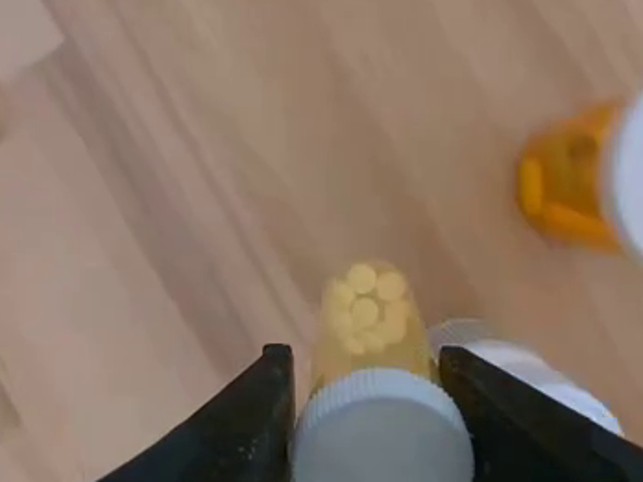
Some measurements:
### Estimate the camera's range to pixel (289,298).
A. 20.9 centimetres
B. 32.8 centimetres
B

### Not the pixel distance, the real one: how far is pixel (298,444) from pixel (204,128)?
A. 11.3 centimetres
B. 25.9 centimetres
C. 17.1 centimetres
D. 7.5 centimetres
B

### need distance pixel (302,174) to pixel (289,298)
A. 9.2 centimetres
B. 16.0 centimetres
B

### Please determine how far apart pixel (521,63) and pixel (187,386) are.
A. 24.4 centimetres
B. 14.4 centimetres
A

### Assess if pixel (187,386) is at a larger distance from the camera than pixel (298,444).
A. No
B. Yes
B

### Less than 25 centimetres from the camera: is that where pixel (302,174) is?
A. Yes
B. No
A

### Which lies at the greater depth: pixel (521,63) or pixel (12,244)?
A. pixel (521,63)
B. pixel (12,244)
B

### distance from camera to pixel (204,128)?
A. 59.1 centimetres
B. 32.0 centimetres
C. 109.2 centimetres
B

